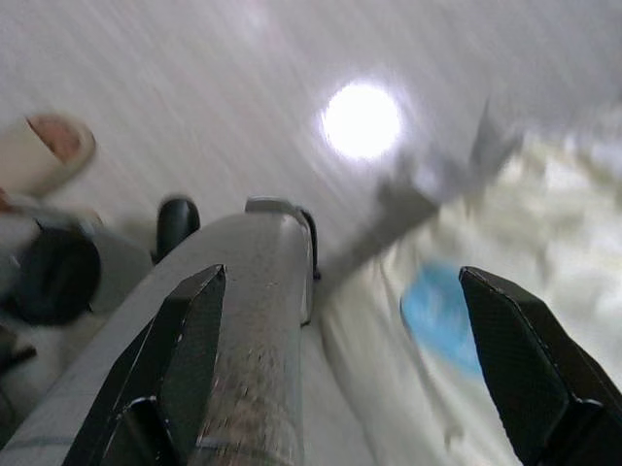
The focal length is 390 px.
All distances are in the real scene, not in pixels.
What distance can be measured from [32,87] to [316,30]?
0.46 metres

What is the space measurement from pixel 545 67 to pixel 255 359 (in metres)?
0.70

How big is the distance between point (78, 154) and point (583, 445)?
26.43 inches

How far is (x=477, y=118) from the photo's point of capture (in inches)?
24.96

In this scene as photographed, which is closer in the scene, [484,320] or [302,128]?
[484,320]

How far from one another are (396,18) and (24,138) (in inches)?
23.24

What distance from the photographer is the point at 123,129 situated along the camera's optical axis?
0.61 metres

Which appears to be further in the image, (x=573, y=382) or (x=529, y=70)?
(x=529, y=70)

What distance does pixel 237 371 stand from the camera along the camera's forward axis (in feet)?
0.39

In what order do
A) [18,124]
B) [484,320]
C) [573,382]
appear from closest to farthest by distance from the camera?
[573,382] → [484,320] → [18,124]

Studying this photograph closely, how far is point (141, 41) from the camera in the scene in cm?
61.5

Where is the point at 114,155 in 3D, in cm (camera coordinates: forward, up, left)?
(61.7, 11.5, 31.0)

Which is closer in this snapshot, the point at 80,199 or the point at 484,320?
the point at 484,320

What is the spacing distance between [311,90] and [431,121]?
0.20 metres

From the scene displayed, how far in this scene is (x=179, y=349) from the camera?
78 mm

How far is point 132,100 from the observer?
2.040ft

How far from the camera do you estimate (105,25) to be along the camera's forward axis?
609mm

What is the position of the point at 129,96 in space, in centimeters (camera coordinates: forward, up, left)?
(62.1, 21.0, 28.7)

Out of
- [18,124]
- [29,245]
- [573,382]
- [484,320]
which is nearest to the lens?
[573,382]

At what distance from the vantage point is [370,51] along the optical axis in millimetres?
627

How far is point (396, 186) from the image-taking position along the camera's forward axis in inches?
25.04

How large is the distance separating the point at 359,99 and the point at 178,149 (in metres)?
0.30

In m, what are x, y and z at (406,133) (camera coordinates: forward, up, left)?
(0.638, 0.155, -0.155)
